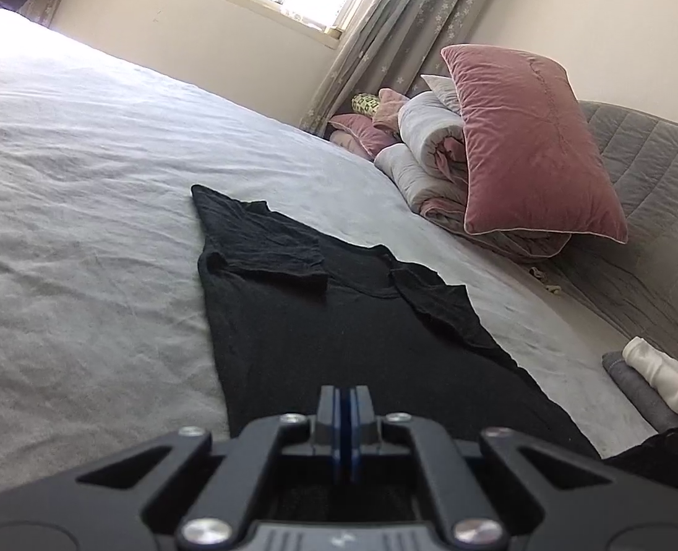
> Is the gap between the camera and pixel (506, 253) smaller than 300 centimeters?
Yes.
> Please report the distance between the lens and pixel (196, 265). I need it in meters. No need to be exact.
About 0.35 meters from the camera.
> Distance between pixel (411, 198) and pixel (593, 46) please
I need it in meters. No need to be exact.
About 1.24 meters, straight-line.
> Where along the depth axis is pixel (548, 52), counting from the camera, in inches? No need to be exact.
Pixel (548, 52) sits about 72 inches away.
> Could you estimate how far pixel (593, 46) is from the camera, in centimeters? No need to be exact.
I'd say 157 centimeters.
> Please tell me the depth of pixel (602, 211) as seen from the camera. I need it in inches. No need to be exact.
Around 37 inches.
